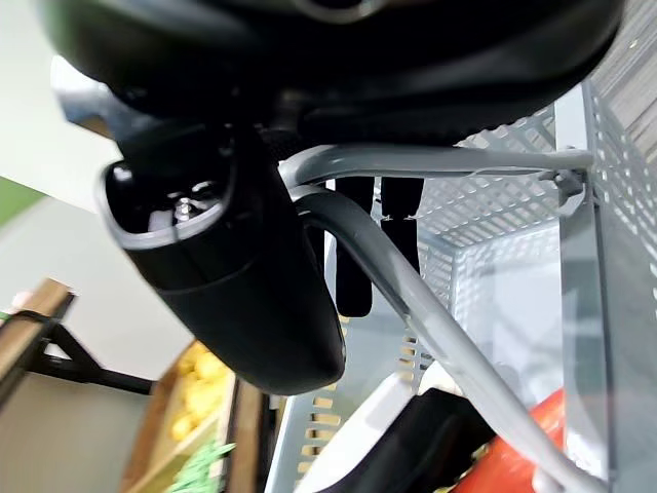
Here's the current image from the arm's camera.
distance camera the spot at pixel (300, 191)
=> 0.076m
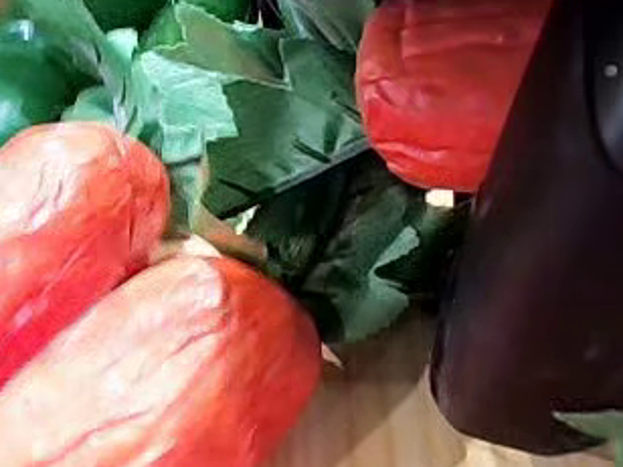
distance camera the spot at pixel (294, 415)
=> 0.117m
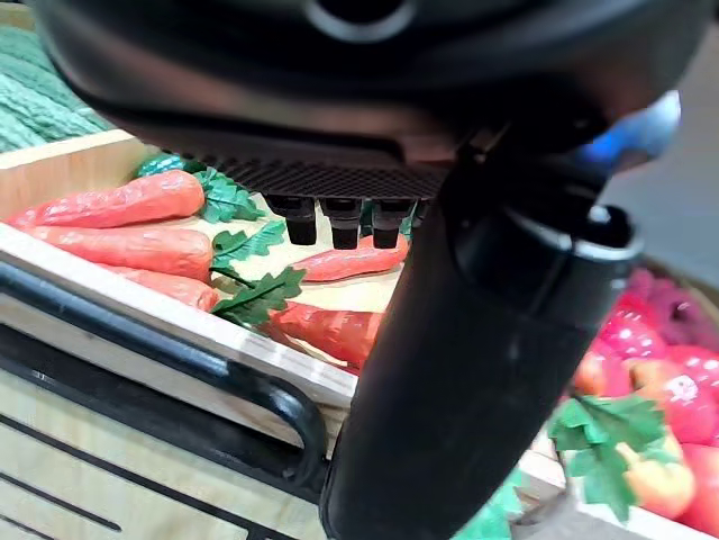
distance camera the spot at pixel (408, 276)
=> 0.062m
